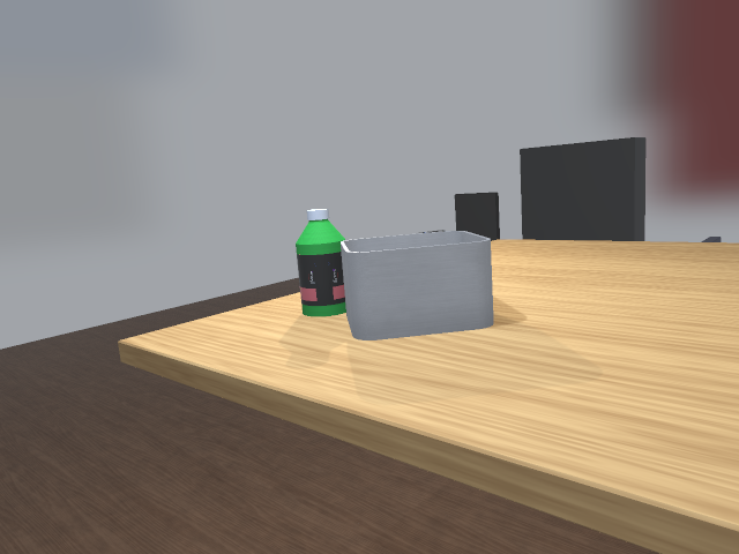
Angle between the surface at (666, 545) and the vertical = 0°
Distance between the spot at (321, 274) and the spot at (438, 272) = 18.5 centimeters
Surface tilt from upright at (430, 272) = 0°
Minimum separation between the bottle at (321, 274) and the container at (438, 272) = 1.0 centimeters
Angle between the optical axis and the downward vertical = 80°
